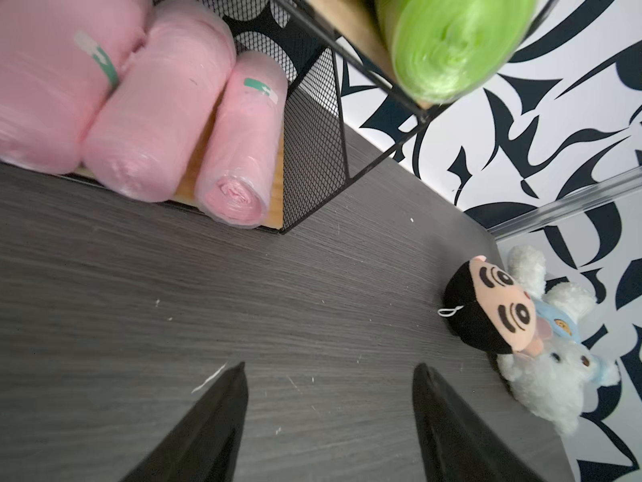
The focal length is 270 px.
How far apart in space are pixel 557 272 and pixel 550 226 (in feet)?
0.372

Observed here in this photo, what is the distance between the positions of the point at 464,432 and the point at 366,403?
0.204 m

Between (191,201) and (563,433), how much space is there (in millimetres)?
599

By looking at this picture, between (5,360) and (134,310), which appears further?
(134,310)

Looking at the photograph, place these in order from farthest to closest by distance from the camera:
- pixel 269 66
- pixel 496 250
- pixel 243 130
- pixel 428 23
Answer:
pixel 496 250 → pixel 269 66 → pixel 243 130 → pixel 428 23

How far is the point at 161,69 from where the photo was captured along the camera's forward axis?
0.159m

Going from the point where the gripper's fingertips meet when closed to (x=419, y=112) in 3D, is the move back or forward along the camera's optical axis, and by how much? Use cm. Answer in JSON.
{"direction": "forward", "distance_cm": 3.1}

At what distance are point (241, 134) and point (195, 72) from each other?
47 mm

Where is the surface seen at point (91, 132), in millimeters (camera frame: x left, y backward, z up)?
(115, -135, 51)

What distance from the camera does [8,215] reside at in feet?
0.467

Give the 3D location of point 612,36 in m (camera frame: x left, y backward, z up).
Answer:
(-0.401, -0.354, 0.264)

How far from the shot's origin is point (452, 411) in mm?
74

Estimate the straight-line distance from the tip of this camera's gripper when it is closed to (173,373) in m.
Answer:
0.115

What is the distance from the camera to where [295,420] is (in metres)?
0.202

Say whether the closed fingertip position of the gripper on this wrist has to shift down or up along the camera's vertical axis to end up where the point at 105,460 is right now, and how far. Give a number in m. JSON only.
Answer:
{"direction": "down", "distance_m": 0.052}

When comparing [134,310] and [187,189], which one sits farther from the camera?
[187,189]

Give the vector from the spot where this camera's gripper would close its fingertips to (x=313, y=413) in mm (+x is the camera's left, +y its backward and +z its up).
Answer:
(7, -116, -77)

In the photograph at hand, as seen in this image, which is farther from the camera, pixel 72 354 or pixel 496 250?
pixel 496 250

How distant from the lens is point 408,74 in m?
0.094

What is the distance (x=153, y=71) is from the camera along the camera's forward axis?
0.513ft

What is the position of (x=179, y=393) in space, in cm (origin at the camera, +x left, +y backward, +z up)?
(8.3, -16.3, -8.4)

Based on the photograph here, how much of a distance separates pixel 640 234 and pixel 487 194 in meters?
0.299

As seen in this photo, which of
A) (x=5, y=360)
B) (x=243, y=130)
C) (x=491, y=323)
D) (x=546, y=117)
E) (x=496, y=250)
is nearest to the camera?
(x=5, y=360)

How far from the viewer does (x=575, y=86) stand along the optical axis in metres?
0.415

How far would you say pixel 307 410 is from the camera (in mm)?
211

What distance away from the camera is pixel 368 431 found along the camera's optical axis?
240mm

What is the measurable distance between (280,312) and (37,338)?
5.45 inches
